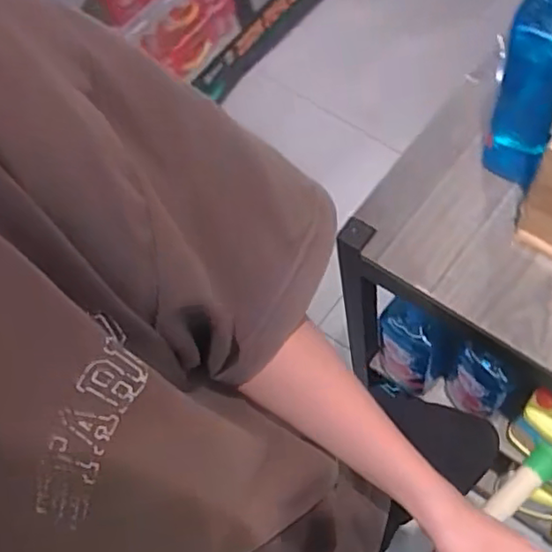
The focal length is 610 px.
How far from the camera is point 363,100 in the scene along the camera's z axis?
218.4 centimetres

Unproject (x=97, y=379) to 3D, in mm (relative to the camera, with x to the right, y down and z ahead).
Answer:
(-66, 42, 247)

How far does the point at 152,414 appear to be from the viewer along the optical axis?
27.8 cm

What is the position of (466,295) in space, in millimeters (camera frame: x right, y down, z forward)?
(229, 25, 709)

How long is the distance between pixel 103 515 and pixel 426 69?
83.05 inches

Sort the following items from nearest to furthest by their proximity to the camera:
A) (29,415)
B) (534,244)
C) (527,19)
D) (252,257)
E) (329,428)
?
(29,415)
(252,257)
(329,428)
(527,19)
(534,244)

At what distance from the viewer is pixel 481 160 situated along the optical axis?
0.775m

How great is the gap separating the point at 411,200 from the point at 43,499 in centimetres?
63.1

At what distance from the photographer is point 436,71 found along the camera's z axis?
2131 millimetres

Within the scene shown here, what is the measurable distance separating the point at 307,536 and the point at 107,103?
11.72 inches

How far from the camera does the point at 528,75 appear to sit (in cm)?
66.7

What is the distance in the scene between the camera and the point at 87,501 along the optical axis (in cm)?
25.4

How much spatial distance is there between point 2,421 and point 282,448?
0.798 feet

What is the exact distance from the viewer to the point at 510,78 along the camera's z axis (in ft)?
2.238

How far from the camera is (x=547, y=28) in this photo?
0.636 m

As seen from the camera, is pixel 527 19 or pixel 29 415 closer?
pixel 29 415

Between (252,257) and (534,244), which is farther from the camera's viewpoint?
(534,244)

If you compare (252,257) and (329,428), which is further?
(329,428)

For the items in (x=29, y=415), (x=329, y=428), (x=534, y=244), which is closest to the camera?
(x=29, y=415)

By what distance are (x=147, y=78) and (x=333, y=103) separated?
1976 millimetres

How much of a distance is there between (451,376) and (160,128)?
793 millimetres

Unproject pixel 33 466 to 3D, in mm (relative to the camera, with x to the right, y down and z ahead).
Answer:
(-85, 70, 229)

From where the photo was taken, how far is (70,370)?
0.772 ft
